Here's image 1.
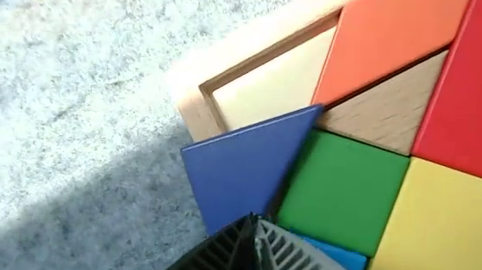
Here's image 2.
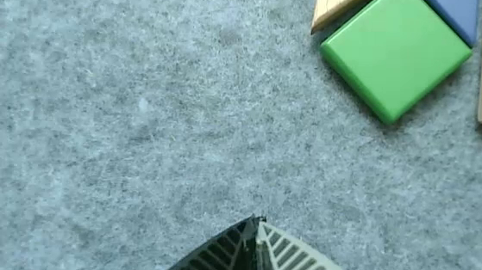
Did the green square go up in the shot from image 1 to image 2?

yes

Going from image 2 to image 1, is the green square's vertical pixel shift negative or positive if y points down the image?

positive

